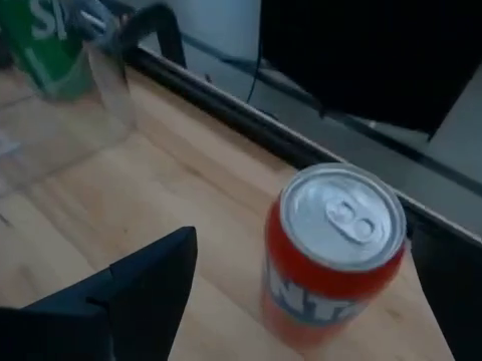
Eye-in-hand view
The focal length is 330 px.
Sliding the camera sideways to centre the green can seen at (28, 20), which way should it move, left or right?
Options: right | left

left

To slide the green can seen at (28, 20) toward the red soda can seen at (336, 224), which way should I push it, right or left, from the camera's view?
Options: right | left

right

